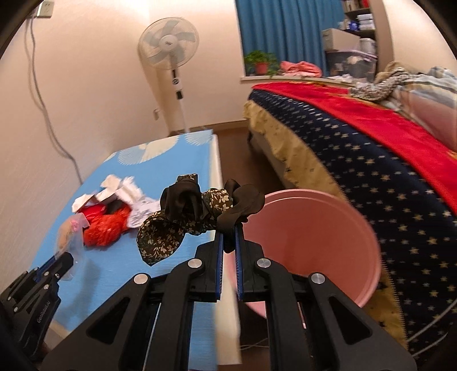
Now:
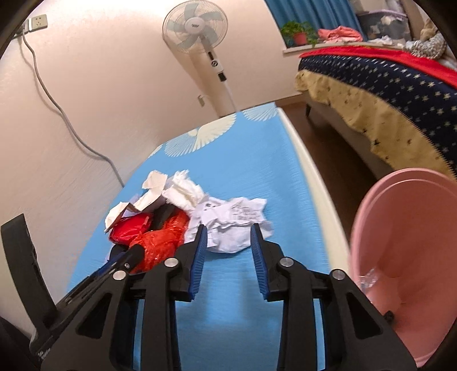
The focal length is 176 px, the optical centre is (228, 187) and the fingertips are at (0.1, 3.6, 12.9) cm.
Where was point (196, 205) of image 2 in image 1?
[136, 201]
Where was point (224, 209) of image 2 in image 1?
[153, 205]
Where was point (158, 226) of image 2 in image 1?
[110, 212]
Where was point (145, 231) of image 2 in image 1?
[102, 214]
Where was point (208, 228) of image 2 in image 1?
[142, 215]
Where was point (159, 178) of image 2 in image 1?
[114, 180]
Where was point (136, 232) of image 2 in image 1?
[96, 215]
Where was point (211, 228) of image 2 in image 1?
[144, 215]
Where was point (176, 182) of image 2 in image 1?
[125, 185]
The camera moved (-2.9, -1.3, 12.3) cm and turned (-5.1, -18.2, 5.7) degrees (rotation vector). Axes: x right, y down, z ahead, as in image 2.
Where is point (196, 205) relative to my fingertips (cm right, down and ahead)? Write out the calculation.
Same point in image 1: (136, 201)
Lens distortion: too large to triangulate
Depth ≈ 21.7 cm
Right of the camera = (x - centre x) × depth / focal length = (196 - 228) × 21.7 / 176 = -3.9 cm
Down from the camera = (y - centre y) × depth / focal length = (205 - 187) × 21.7 / 176 = 2.2 cm
Offset = (right, down, depth) - fingertips = (-3.9, 2.2, 21.7) - (0.1, 3.6, 12.9) = (-4.0, -1.4, 8.8) cm
Between the fingers? no
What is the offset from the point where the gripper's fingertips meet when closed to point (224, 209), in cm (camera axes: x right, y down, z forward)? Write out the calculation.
Same point in image 1: (153, 205)
Lens distortion: too large to triangulate
Depth ≈ 20.6 cm
Right of the camera = (x - centre x) × depth / focal length = (224 - 228) × 20.6 / 176 = -0.5 cm
Down from the camera = (y - centre y) × depth / focal length = (209 - 187) × 20.6 / 176 = 2.6 cm
Offset = (right, down, depth) - fingertips = (-0.5, 2.6, 20.6) - (0.1, 3.6, 12.9) = (-0.6, -1.0, 7.7) cm
Between the fingers? no
